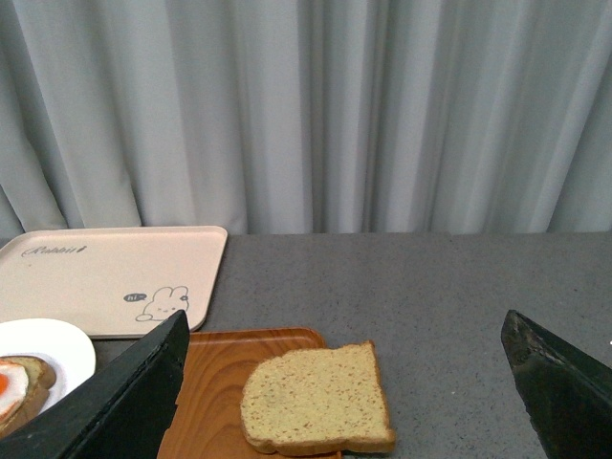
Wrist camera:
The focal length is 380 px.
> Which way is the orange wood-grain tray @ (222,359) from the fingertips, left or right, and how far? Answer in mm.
109 mm to the left
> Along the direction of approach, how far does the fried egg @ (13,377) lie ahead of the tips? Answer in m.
0.182 m
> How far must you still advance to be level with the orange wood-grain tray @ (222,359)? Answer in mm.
241 mm
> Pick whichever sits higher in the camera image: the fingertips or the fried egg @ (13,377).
the fingertips
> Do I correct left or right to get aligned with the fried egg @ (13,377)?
left
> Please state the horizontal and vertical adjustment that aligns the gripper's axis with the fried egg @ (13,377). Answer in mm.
306 mm to the left, then 248 mm down
